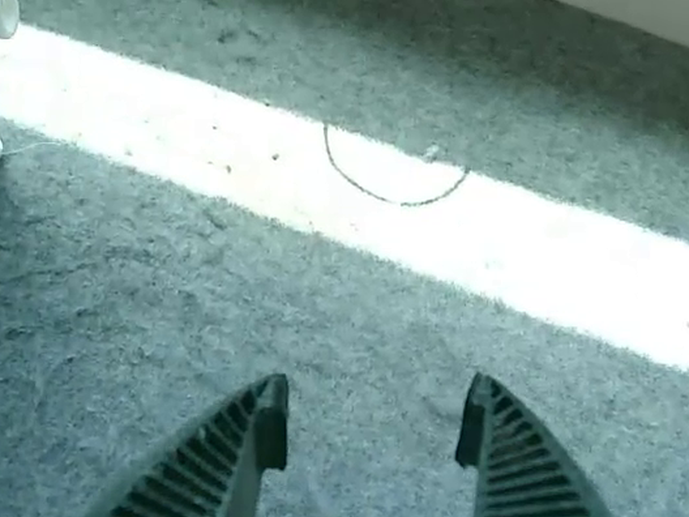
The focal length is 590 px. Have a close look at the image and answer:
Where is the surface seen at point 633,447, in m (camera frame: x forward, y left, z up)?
(0.294, -0.144, -0.094)

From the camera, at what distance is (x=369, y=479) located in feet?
0.865

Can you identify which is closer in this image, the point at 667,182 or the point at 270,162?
the point at 270,162

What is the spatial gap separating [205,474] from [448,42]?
363 mm

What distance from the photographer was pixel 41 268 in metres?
0.281

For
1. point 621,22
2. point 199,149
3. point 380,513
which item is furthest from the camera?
point 621,22

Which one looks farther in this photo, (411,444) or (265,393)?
(411,444)

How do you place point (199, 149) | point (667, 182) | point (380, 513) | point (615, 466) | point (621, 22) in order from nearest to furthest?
1. point (380, 513)
2. point (615, 466)
3. point (199, 149)
4. point (667, 182)
5. point (621, 22)

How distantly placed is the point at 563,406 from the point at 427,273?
0.314 feet

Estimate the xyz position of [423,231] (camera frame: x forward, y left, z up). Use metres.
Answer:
(0.329, -0.044, 0.015)

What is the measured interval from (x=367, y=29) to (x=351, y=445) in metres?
0.265

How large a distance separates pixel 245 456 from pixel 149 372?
0.181 m

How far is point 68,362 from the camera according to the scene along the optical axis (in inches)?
10.38

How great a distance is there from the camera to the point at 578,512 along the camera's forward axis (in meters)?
0.086

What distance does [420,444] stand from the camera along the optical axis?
0.275m

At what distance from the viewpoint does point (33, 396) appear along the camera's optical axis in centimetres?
25.5

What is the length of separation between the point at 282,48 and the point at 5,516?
0.289 m

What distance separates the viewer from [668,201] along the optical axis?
371 mm

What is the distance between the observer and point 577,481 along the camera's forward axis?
9.2 cm

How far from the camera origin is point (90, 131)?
1.049 feet

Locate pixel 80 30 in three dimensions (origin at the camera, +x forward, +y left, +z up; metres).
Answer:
(0.348, 0.155, 0.133)

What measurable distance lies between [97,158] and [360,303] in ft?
0.524

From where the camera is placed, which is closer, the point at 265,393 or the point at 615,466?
the point at 265,393
